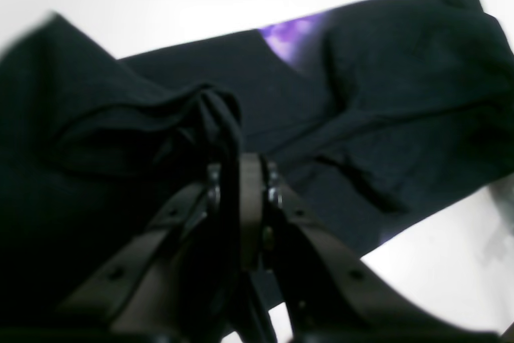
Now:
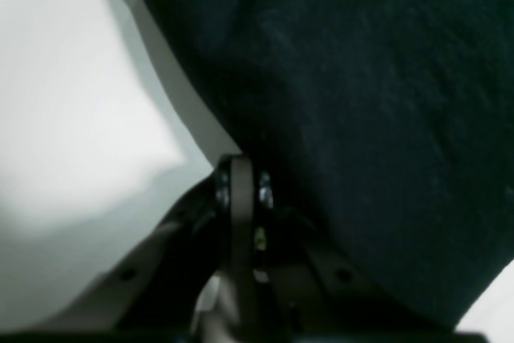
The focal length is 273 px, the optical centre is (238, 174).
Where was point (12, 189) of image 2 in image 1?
out of view
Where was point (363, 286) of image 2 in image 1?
on the gripper
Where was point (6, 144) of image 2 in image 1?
out of view
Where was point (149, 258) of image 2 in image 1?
on the gripper
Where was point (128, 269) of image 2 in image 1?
on the gripper
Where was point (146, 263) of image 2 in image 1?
on the gripper
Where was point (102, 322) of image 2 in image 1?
on the gripper
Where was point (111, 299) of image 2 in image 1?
on the gripper
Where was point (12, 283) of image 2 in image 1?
out of view
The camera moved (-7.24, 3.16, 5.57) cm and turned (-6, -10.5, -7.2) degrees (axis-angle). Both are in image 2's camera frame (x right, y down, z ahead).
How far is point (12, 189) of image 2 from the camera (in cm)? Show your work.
Same point in image 1: out of view, so can't triangulate
Estimated depth ≈ 10.8 cm
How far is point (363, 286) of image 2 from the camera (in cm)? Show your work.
Same point in image 1: it moves with the camera, so can't triangulate
Estimated depth ≈ 6.0 cm
